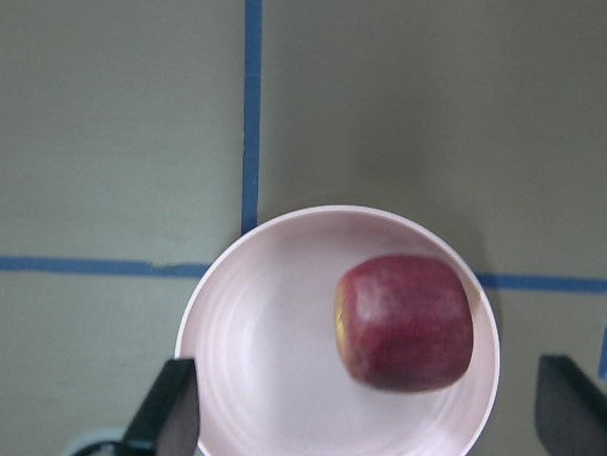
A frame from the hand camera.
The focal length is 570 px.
Q1. Need depth of pixel 138,385 from the camera. Answer in a sentence.
A1. The estimated depth of pixel 138,385 from the camera is 37.9 cm.

Q2. Work out how far pixel 247,100 is from the camera's viewpoint. Answer in a sentence.
A2. The range from the camera to pixel 247,100 is 34.3 cm.

Q3. Depth estimate for pixel 144,246, please. Answer in a sentence.
A3. The distance from the camera to pixel 144,246 is 36.2 cm.

Q4. How far from the camera would you say pixel 282,287 is? Answer in a sentence.
A4. The distance between the camera and pixel 282,287 comes out to 35.9 cm.

Q5. Please give distance of pixel 212,40 from pixel 175,343. Answer in a sentence.
A5. Measured in 3D, the distance from pixel 212,40 to pixel 175,343 is 19.2 cm.

Q6. How far away does pixel 225,246 sit from the point where this was shot? Answer in a sentence.
A6. In this image, the depth of pixel 225,246 is roughly 36.0 cm.

Q7. what's the real distance pixel 282,287 to pixel 247,100
Answer in a sentence.
A7. The estimated distance from pixel 247,100 to pixel 282,287 is 11.8 cm.

Q8. How far does pixel 212,40 lie from the point of view of this shot? Answer in a sentence.
A8. In this image, the depth of pixel 212,40 is roughly 33.7 cm.

